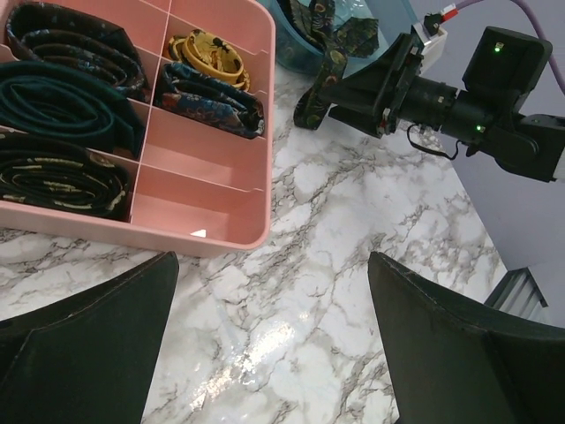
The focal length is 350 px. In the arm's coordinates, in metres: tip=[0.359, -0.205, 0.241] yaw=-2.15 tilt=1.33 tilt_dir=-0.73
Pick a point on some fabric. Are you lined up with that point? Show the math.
Fabric: at (200, 97)
Where the gripper would land if lowered straight down: (153, 318)
Error right in the image ≈ -0.009 m, ignoring height (the point only appears right of the landing spot because of the viewpoint)
Error up in the image ≈ 0.172 m
Image right, in the arm's axes = (cos(yaw), sin(yaw)) = (cos(-2.15), sin(-2.15)) = (-0.547, -0.837)
Image up, in the arm's axes = (-sin(yaw), cos(yaw)) = (0.837, -0.547)
Move = error right × image right + error up × image up = -0.009 × (-0.547, -0.837) + 0.172 × (0.837, -0.547) = (0.149, -0.087) m
New position = tip + move = (0.359, -0.205) + (0.149, -0.087) = (0.508, -0.292) m
Distance to move = √(0.149² + (-0.087)²) = 0.173 m
Lined up (within 0.02 m)? 0.173 ≥ 0.02, so no
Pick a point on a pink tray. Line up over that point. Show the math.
Pink tray: at (200, 194)
Where the gripper would land if lowered straight down: (153, 318)
Error right in the image ≈ 0.022 m
Error up in the image ≈ 0.117 m
Image right, in the arm's axes = (cos(yaw), sin(yaw)) = (cos(-2.15), sin(-2.15)) = (-0.547, -0.837)
Image up, in the arm's axes = (-sin(yaw), cos(yaw)) = (0.837, -0.547)
Move = error right × image right + error up × image up = 0.022 × (-0.547, -0.837) + 0.117 × (0.837, -0.547) = (0.086, -0.082) m
New position = tip + move = (0.359, -0.205) + (0.086, -0.082) = (0.445, -0.287) m
Distance to move = √(0.086² + (-0.082)²) = 0.119 m
Lined up to begin with (within 0.02 m)? 0.119 ≥ 0.02, so no
